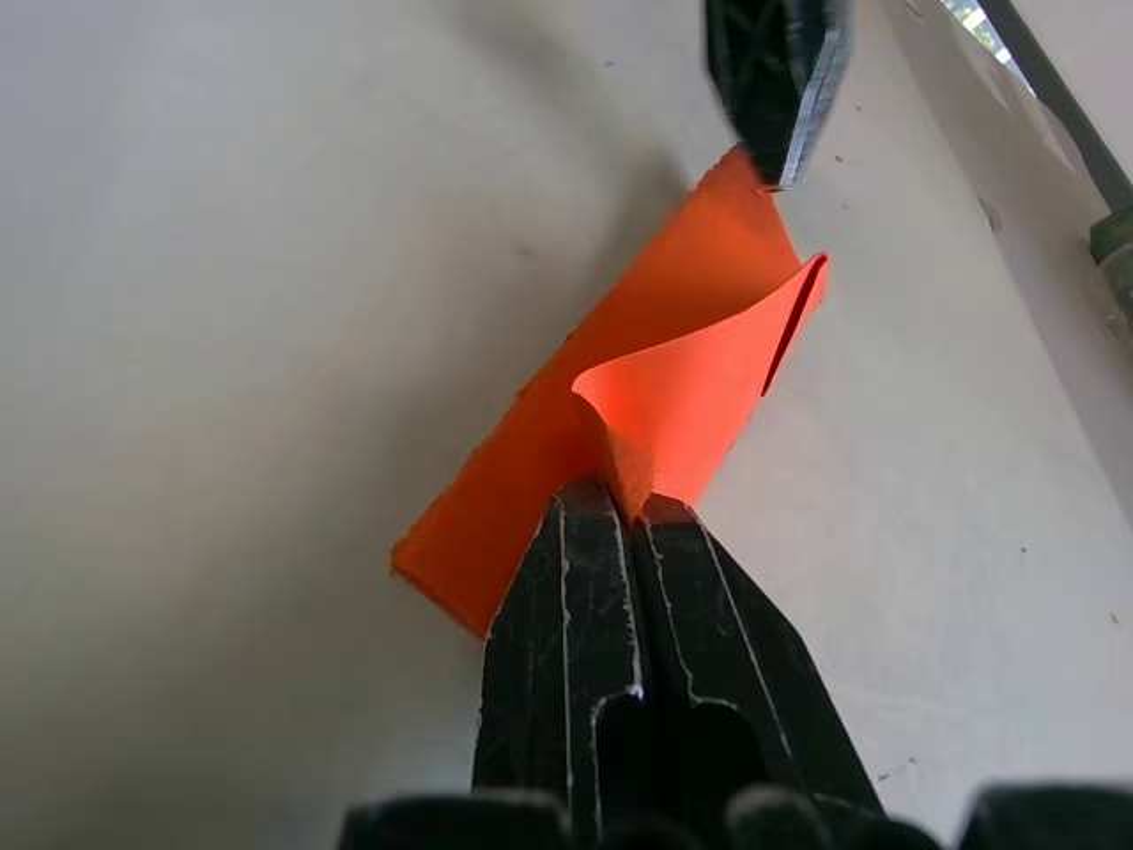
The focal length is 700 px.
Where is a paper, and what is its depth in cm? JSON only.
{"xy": [647, 394], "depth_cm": 11.5}
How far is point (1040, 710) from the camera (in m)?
0.166
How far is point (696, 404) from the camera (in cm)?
12.4
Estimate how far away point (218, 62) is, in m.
0.109
